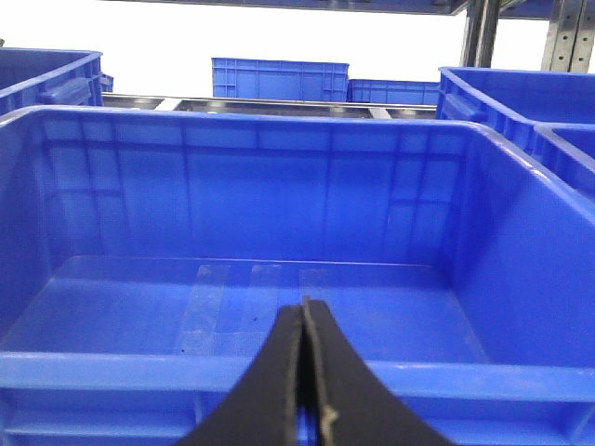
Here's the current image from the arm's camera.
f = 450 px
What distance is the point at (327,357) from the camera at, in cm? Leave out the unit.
8.6

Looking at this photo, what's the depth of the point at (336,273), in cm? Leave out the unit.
45.4

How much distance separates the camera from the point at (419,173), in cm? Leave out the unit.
42.3

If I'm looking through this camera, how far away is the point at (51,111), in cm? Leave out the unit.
39.0

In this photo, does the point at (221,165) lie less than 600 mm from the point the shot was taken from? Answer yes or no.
Yes

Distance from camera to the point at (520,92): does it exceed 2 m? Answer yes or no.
No

